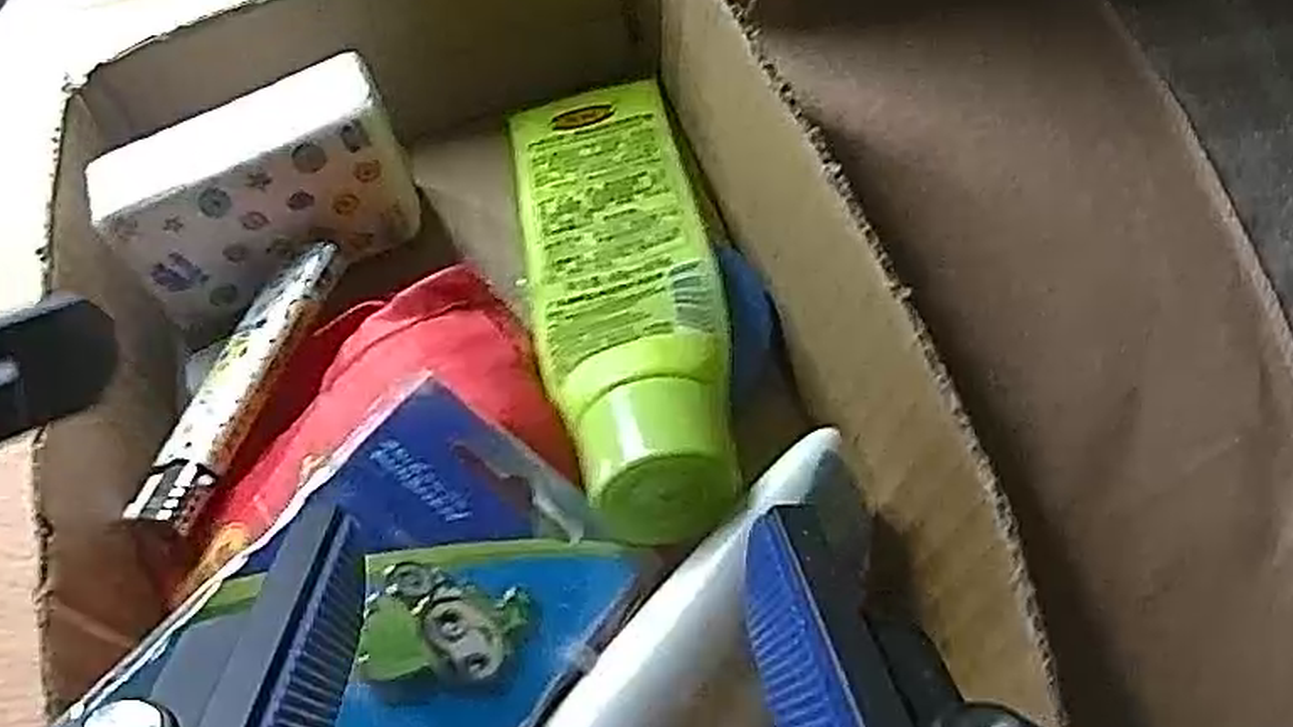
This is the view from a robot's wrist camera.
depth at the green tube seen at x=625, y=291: 23 cm
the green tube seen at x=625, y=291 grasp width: 4 cm
